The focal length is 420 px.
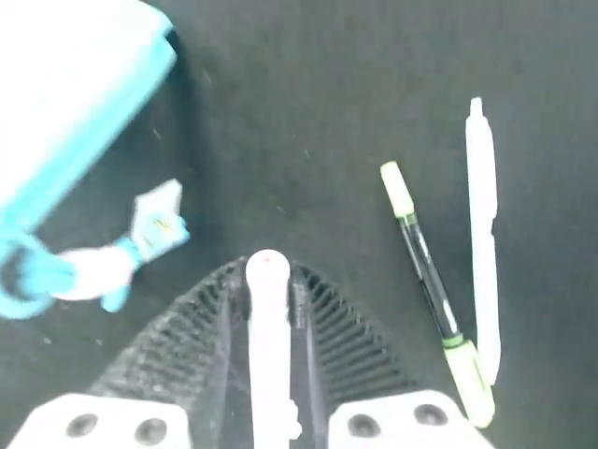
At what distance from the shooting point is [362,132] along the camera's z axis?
0.229 meters

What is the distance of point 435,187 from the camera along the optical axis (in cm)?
22.8

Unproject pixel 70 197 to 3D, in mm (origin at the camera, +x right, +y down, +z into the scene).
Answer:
(-126, -14, 226)

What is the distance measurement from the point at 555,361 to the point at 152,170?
0.776 ft

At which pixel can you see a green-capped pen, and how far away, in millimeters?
(430, 291), 221 millimeters

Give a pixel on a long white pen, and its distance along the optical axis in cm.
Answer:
(483,235), 22.4 cm

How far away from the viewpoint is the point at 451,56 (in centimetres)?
23.1

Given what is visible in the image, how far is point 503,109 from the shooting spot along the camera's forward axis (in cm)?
23.0

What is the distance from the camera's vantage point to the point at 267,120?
0.752 ft

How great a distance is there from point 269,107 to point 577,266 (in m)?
0.186

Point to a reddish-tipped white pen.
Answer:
(268, 347)

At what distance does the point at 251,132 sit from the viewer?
229mm

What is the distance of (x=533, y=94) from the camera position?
230mm

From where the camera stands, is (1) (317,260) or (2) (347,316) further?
(1) (317,260)

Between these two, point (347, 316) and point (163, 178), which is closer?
point (347, 316)

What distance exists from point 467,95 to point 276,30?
11.0 cm

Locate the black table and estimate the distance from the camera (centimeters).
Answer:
[308,94], 23.0 centimeters

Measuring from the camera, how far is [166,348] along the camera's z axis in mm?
93

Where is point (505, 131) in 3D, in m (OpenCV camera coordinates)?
(0.107, -0.051, 0.229)

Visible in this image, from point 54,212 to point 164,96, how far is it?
85mm
